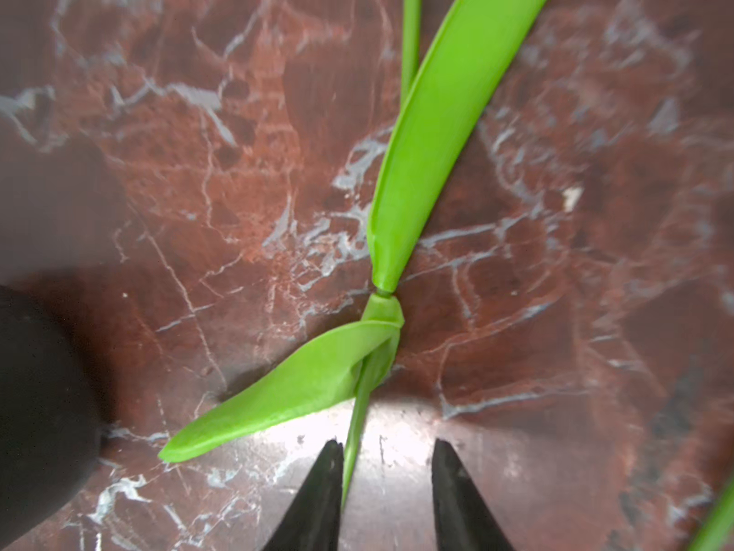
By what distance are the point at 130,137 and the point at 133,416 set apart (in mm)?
108

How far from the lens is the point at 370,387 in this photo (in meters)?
0.11

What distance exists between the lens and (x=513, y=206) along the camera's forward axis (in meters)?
0.09

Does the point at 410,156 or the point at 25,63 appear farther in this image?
the point at 25,63

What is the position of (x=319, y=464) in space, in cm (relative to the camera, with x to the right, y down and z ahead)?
(-1.2, 4.6, 8.2)

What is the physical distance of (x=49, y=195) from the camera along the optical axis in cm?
13.3

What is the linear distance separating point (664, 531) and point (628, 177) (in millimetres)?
107

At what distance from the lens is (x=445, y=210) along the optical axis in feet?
0.32

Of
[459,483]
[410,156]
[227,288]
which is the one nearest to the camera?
[459,483]

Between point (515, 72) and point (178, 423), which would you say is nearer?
point (515, 72)

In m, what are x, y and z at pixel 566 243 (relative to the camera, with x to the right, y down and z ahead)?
(0.060, -0.009, 0.090)

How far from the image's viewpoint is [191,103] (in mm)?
112

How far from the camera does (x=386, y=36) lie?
0.308 ft

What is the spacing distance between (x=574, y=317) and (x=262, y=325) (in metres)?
0.11

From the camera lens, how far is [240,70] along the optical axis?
0.349 ft

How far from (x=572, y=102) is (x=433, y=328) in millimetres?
75

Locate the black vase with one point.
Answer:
[12, 405]

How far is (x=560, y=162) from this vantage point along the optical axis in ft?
0.29

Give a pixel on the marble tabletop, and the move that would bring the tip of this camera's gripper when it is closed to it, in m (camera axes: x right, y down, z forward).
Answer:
(622, 239), offset (0.071, -0.061, -0.007)
